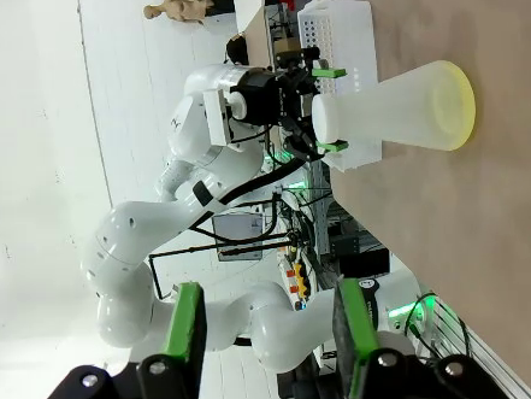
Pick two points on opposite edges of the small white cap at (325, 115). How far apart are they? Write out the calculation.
Physical size ~ 5.8 cm
Opposite edges: (325, 94), (325, 142)
Size in the image = 142 - 94 = 48 px
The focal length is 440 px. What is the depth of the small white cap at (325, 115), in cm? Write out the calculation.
Distance from the camera = focal length * physical size / size in the image = 440 * 5.8 / 48 = 53.2 cm
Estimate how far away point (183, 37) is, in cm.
417.2
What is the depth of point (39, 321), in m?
4.333
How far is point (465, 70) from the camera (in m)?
0.432
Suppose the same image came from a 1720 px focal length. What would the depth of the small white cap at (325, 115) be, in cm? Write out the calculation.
Distance from the camera = focal length * physical size / size in the image = 1720 * 5.8 / 48 = 207.8 cm
